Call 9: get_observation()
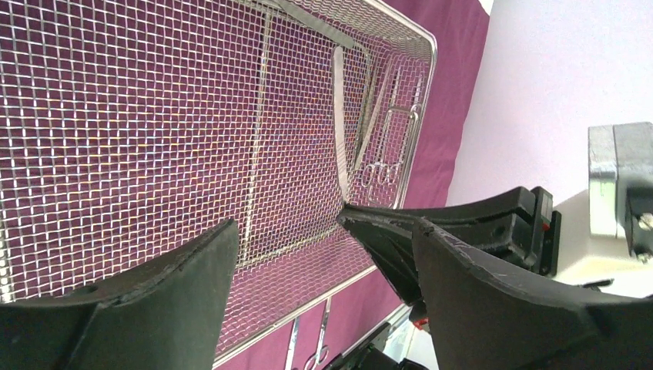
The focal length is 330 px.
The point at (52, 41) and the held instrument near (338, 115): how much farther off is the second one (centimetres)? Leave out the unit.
18.8
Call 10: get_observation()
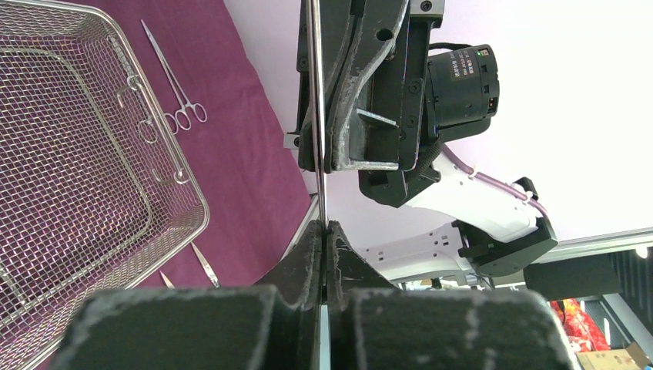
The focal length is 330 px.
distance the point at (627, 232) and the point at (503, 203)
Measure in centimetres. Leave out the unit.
61.4
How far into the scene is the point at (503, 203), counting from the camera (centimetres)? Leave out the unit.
37.3
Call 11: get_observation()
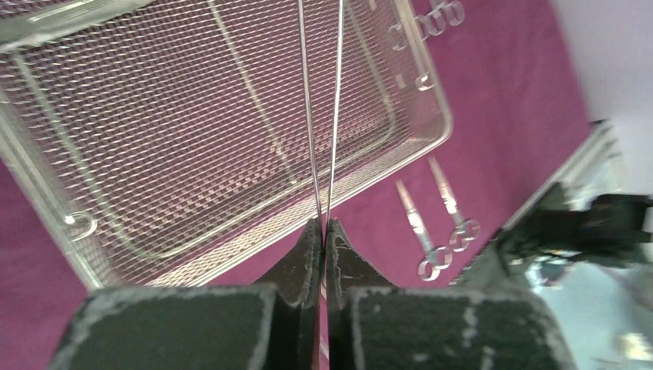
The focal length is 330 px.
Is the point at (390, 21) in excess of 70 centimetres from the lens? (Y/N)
N
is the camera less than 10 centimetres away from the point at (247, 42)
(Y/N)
N
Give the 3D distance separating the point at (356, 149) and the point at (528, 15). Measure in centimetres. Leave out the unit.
42.7
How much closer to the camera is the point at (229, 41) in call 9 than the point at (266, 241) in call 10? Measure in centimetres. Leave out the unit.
39.5
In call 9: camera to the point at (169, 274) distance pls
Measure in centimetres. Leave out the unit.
8.6
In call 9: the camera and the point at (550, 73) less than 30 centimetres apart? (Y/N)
N
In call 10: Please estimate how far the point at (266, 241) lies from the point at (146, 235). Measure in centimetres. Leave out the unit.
25.6
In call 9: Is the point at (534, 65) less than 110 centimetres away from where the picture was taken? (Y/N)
Y
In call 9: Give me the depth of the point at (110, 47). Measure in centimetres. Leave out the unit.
17.3
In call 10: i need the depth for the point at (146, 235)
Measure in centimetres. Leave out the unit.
38.7
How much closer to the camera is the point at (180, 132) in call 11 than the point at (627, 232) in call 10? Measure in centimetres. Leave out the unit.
45.2
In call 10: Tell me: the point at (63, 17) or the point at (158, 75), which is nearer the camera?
point at (63, 17)
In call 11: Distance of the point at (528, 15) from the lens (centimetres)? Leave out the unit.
54.9
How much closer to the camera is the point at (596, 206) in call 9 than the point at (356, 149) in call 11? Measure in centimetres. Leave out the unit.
24.0
